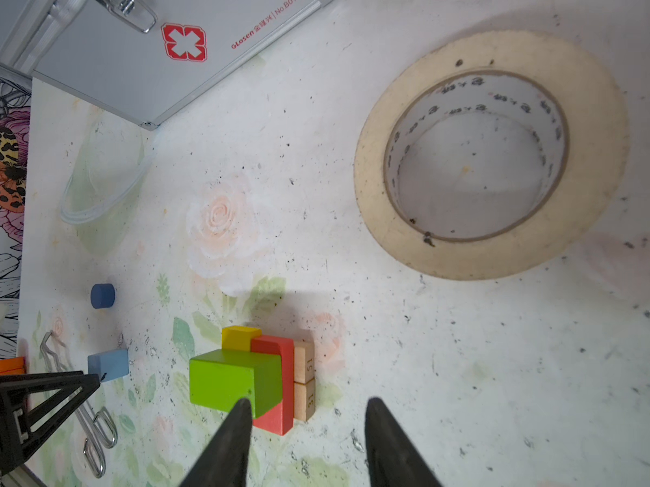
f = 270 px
Can you estimate how far the tape roll near <491, 153> is from the light blue cube near <107, 364>?

Roughly 16.3 inches

the camera and the green bar near <235, 382> more than 3 inches apart? (Y/N)

Y

What's the difference between how far the dark blue cylinder near <102, 295> is and how far the red bar near <287, 390> is from the camera?

Roughly 5.4 inches

Can you tell if the light blue cube near <107, 364> is more than 7 inches away from the camera? (Y/N)

Y

